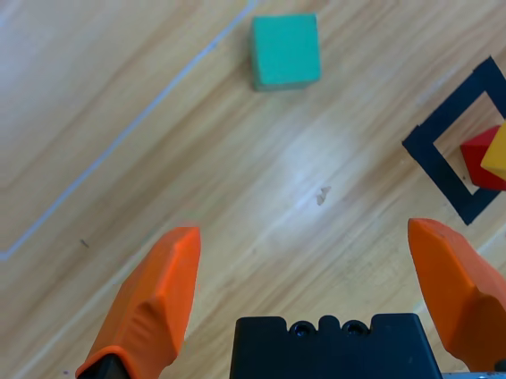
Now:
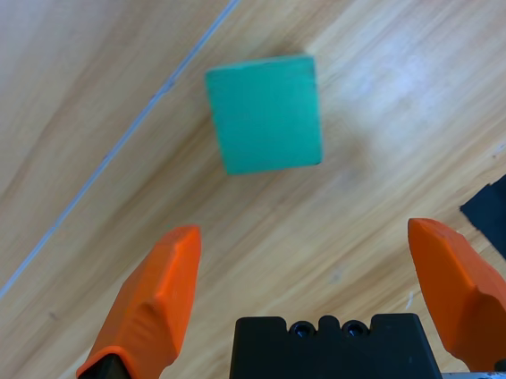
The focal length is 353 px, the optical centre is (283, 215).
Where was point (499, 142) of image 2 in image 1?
[420, 96]
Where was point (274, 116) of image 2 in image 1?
[293, 48]
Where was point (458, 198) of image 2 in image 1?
[400, 135]
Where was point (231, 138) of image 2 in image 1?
[266, 60]
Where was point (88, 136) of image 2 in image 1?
[148, 78]
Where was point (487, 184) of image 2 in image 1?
[417, 125]
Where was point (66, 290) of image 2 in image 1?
[102, 215]
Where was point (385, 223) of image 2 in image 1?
[355, 154]
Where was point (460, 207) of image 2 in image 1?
[402, 142]
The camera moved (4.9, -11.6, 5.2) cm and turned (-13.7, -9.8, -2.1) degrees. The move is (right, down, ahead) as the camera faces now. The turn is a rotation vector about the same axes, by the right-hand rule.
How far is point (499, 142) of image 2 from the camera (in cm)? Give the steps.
In image 1: (420, 96)
Lens distortion: small
Without the rotation = (420, 96) rotated by (13.7, 9.8, 2.1) degrees = (526, -19)
Disparity in y = -19 - 142 = -161 px
Pixels from centre = -19 - 215 = -234 px
Depth = (focal length · move down - pixels from centre · move ahead) / disparity = (353 · (-11.6) - (-234) · 5.2) / (-161) = (-4094.8 - (-1216.8)) / (-161) = -2878 / (-161) = 17.9 cm
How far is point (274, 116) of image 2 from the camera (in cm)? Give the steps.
In image 1: (293, 48)
Lens distortion: small
Without the rotation = (293, 48) rotated by (13.7, 9.8, 2.1) degrees = (371, -75)
Disparity in y = -75 - 116 = -191 px
Pixels from centre = -75 - 215 = -290 px
Depth = (focal length · move down - pixels from centre · move ahead) / disparity = (353 · (-11.6) - (-290) · 5.2) / (-191) = (-4094.8 - (-1508)) / (-191) = -2586.8 / (-191) = 13.5 cm
